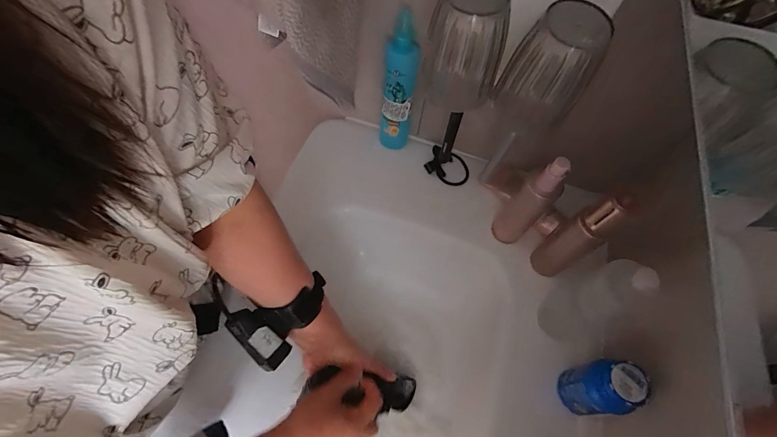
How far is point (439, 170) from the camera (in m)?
0.54
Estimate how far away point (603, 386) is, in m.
0.34
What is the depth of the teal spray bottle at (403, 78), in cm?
48.6
